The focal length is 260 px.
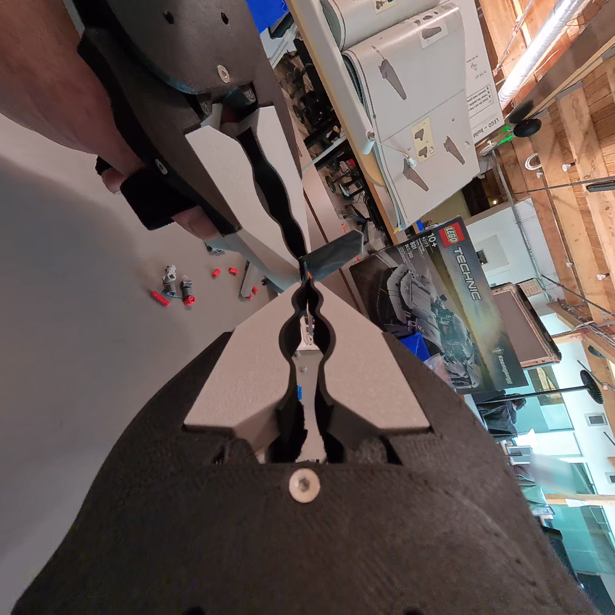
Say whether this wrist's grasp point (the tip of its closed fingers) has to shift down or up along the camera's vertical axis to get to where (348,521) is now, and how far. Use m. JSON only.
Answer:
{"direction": "down", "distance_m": 0.052}

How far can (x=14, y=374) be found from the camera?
0.448 feet

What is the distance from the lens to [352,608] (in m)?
0.037

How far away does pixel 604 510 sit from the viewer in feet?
15.474

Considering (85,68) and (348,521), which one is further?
(85,68)

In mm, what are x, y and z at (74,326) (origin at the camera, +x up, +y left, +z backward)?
(-12, 148, -164)

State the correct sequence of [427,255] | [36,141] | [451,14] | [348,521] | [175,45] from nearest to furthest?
[348,521]
[175,45]
[36,141]
[451,14]
[427,255]

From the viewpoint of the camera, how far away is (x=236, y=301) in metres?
0.289

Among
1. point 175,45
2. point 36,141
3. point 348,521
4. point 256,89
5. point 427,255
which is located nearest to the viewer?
point 348,521

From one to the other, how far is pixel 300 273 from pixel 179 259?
15.0cm

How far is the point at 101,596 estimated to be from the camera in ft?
0.122

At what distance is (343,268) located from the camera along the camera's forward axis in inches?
24.43

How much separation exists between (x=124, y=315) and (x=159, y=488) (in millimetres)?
179

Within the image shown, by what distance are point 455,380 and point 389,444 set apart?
2.112 ft

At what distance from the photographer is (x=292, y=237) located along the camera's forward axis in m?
0.159

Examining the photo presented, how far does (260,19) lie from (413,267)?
2.111 feet

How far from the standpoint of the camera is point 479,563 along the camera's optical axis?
0.133 feet

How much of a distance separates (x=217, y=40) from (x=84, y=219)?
0.158 metres

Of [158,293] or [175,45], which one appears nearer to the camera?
[175,45]

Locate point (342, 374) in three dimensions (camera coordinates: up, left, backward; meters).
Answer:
(-0.020, -0.011, -0.078)

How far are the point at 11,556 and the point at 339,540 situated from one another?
6.90 inches

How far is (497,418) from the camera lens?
361.4cm

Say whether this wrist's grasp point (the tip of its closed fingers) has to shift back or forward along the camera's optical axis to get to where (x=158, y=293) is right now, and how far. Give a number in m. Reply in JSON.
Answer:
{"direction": "forward", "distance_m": 0.059}

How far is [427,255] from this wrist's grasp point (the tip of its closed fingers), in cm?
50.2

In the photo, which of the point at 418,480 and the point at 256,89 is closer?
the point at 418,480

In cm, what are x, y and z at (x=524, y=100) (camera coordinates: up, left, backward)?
(266.5, -278.9, -332.1)

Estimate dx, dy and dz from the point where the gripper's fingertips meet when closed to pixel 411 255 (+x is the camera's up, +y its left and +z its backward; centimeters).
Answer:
(10.2, -23.4, -43.0)
